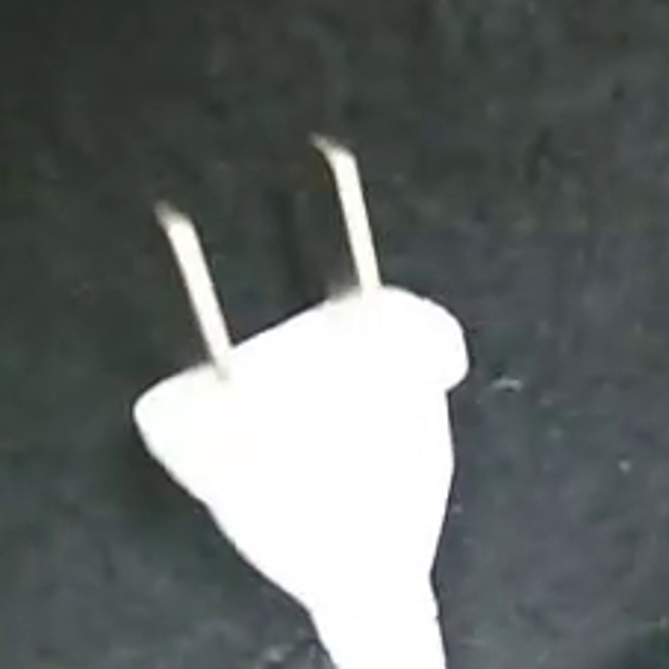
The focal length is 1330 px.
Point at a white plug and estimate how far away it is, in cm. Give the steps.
Position in the image: (310, 431)
Opposite edges: (220, 520), (467, 365)
Size in the image = sqrt((467 - 220)^2 + (520 - 365)^2) = 292 px
Real size: about 2.4 cm
Depth = focal length * real size / size in the image = 1330 * 2.4 / 292 = 10.9 cm
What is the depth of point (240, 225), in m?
0.11
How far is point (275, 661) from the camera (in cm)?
12.3
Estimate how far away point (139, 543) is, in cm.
12.0
